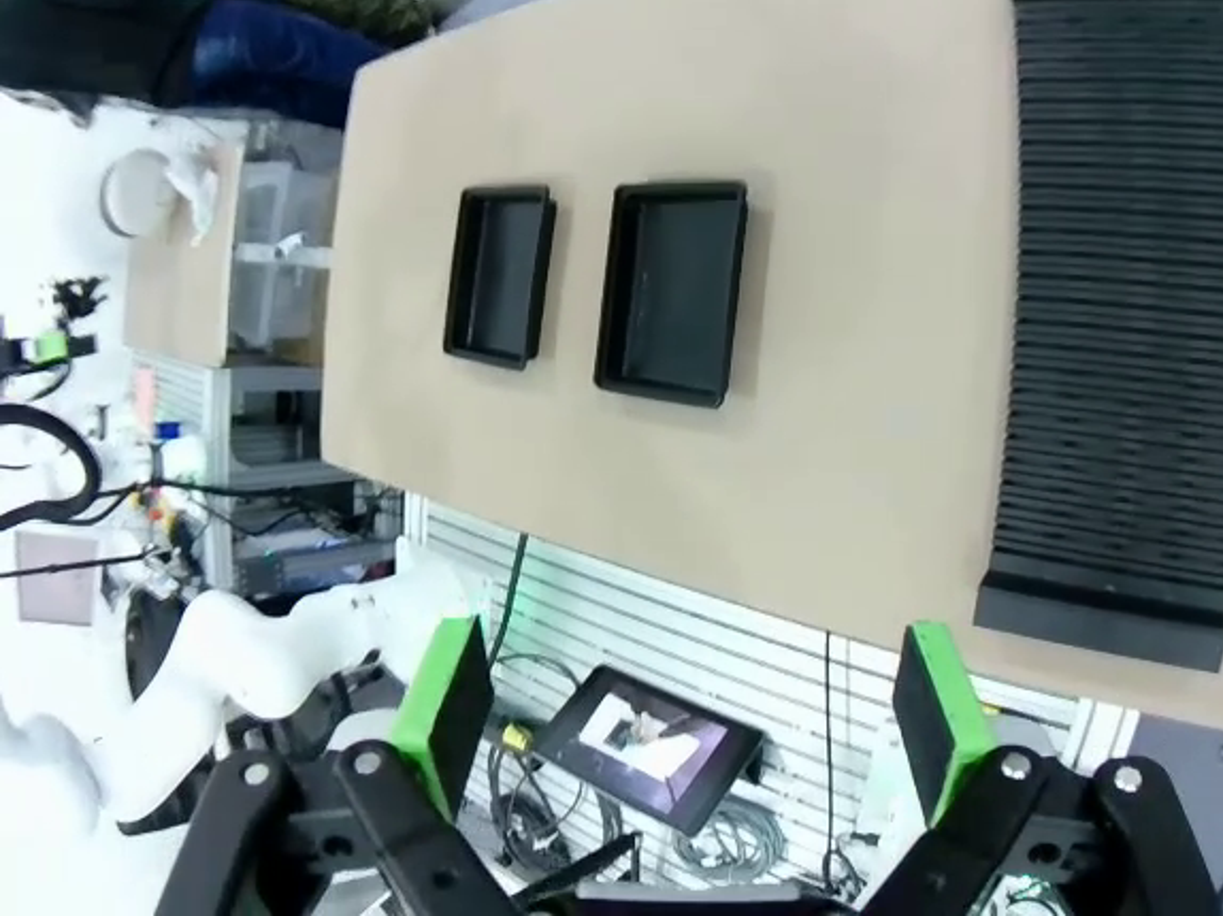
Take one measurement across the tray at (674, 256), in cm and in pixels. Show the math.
Real size ~ 18.8 cm
Edge pixels: (659, 399), (682, 183)
Size in the image = sqrt((682 - 659)**2 + (399 - 183)**2) = 217 px
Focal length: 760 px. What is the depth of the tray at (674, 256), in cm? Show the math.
Depth = focal length * real size / size in the image = 760 * 18.8 / 217 = 65.8 cm
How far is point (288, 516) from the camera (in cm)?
225.1
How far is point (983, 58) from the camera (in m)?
0.50
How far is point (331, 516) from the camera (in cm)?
232.8
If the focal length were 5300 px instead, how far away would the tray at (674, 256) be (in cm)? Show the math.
Depth = focal length * real size / size in the image = 5300 * 18.8 / 217 = 459.2 cm
